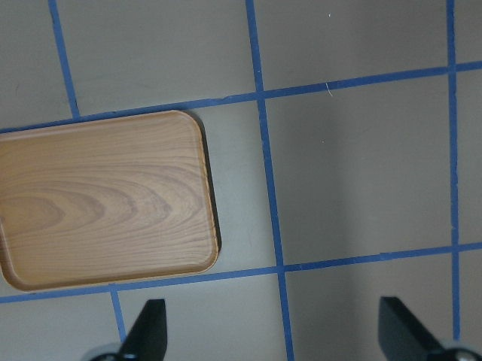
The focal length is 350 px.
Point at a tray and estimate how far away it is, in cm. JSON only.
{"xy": [106, 199], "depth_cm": 47.4}
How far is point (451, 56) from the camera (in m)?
0.433
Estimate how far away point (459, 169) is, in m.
0.459
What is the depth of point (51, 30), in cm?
43.7
